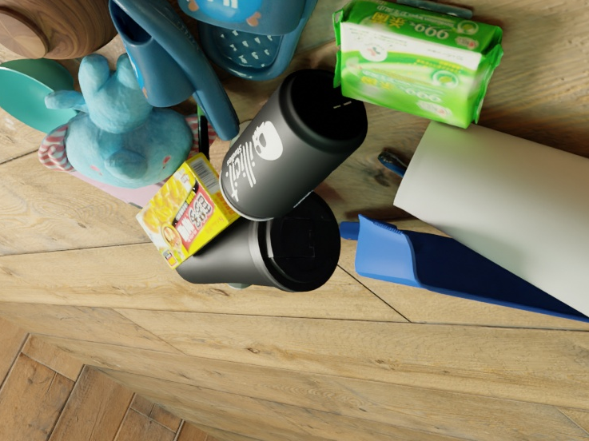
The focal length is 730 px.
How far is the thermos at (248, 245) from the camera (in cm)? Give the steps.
Opposite edges: (180, 276), (338, 223)
True size parallel to the image plane: about 18.4 cm
Size in the image = sqrt((338 - 180)^2 + (276 - 223)^2) = 167 px
Depth = focal length * true size / size in the image = 730 * 18.4 / 167 = 80.4 cm
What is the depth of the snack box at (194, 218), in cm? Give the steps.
Opposite edges: (145, 232), (217, 174)
True size parallel to the image plane: about 9.8 cm
Size in the image = sqrt((217 - 145)^2 + (232 - 174)^2) = 92 px
Depth = focal length * true size / size in the image = 730 * 9.8 / 92 = 77.8 cm
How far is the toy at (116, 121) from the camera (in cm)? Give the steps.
Opposite edges: (42, 140), (193, 140)
True size parallel to the image plane: about 14.7 cm
Size in the image = 193 - 42 = 151 px
Depth = focal length * true size / size in the image = 730 * 14.7 / 151 = 71.1 cm
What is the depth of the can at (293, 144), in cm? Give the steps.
Opposite edges: (340, 90), (230, 205)
True size parallel to the image plane: about 13.7 cm
Size in the image = sqrt((340 - 230)^2 + (205 - 90)^2) = 159 px
Depth = focal length * true size / size in the image = 730 * 13.7 / 159 = 62.9 cm
